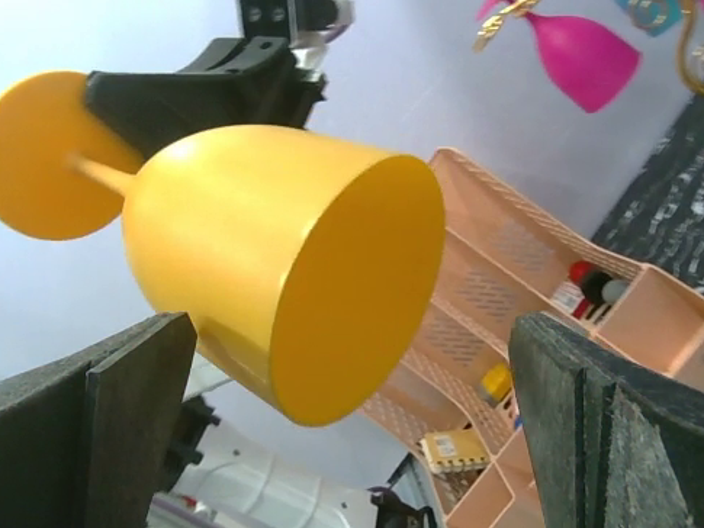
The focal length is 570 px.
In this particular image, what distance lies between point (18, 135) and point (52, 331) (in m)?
0.695

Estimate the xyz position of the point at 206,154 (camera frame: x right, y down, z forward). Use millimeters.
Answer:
(-44, -33, 174)

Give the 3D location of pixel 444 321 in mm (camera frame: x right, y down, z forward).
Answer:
(129, 79, 786)

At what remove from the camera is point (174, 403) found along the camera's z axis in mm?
139

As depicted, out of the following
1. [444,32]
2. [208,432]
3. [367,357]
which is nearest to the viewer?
[367,357]

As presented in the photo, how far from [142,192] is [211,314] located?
2.08 inches

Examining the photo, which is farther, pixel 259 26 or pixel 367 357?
pixel 259 26

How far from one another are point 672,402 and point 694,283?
0.593 meters

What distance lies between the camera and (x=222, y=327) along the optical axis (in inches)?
6.11

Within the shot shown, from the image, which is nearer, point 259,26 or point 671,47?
point 259,26

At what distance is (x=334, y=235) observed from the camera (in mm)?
147

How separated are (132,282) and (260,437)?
0.994 ft

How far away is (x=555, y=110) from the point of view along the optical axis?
32.73 inches

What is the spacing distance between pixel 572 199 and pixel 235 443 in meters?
0.603

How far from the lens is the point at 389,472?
0.914 meters

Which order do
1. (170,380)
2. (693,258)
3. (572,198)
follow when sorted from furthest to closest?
(572,198) → (693,258) → (170,380)

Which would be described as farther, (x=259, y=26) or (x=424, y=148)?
(x=424, y=148)

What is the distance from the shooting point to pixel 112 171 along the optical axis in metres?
0.236

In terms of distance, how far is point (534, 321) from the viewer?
0.131 meters

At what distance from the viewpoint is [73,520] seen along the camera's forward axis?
0.302 ft

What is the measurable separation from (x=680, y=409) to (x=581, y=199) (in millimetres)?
845

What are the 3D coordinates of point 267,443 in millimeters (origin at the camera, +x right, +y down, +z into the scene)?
(-130, 277, 892)

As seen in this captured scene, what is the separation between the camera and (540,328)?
0.410 feet
